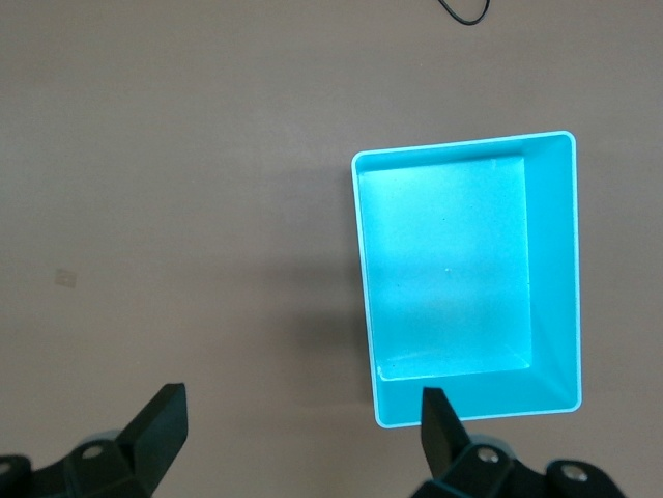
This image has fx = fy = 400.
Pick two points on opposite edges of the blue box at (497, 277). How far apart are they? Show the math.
True size ≈ 25.9 cm
Edges: (364, 289), (578, 270)
Apparent size = sqrt((578 - 364)^2 + (289 - 270)^2) = 215 px
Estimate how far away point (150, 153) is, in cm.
53.7
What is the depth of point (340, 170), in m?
0.535
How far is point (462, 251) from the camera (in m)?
0.546
